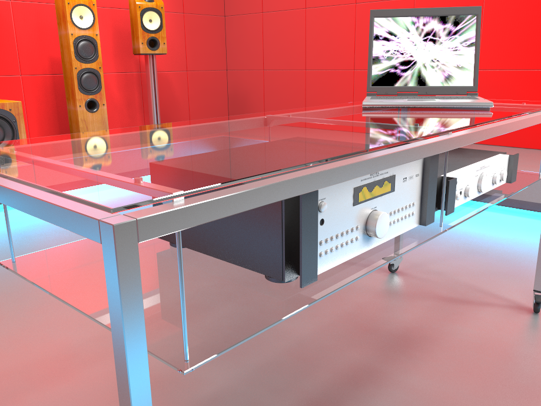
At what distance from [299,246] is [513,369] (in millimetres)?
993

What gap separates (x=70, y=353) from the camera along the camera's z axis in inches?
60.7

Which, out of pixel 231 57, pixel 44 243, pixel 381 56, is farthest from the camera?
pixel 231 57

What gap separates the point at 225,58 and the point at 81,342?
4.00 metres

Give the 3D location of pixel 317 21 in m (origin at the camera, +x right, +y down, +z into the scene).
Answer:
(0.39, -1.50, 4.34)

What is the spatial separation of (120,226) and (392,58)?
54.0 inches

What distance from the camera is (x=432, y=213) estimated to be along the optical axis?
106 cm

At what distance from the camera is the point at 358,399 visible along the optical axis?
130cm

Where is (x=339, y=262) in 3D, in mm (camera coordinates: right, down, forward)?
(113, 98, 855)

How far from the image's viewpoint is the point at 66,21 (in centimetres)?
345

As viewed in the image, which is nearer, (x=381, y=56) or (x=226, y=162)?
(x=226, y=162)

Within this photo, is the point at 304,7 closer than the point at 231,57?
Yes

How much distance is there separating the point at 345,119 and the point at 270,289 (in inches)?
20.5

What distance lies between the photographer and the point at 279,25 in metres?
4.63

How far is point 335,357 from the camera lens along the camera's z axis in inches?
58.6

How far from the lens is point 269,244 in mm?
796

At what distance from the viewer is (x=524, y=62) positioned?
3.33m

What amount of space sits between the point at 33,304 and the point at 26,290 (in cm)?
15

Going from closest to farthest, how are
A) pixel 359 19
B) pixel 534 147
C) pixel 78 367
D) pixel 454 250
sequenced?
pixel 78 367 → pixel 454 250 → pixel 534 147 → pixel 359 19

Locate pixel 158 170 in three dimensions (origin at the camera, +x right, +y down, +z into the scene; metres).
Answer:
(-0.14, -0.04, 0.65)

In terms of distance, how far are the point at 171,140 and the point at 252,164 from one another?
274mm

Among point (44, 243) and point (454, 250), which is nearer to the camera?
point (454, 250)

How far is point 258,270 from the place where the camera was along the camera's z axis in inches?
32.4
